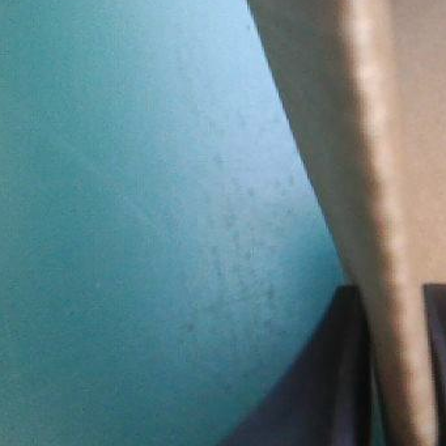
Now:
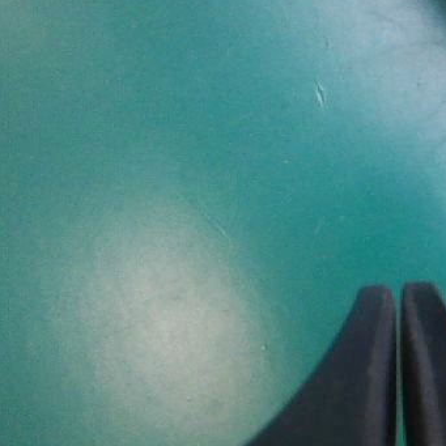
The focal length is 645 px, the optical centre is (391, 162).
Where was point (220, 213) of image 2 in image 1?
out of view
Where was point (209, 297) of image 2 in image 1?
out of view
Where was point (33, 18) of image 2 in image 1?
out of view
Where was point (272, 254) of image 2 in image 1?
out of view
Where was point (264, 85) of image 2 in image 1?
out of view
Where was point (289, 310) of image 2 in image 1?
out of view
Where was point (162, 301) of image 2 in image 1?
out of view
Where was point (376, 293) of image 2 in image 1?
on the gripper
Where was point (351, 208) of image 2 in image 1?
out of view
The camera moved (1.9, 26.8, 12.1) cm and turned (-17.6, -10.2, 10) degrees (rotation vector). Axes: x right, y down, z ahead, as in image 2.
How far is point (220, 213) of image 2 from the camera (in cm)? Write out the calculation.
Same point in image 1: out of view, so can't triangulate
Estimated depth ≈ 21.6 cm
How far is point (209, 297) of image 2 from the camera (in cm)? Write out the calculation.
Same point in image 1: out of view, so can't triangulate
Estimated depth ≈ 21.7 cm
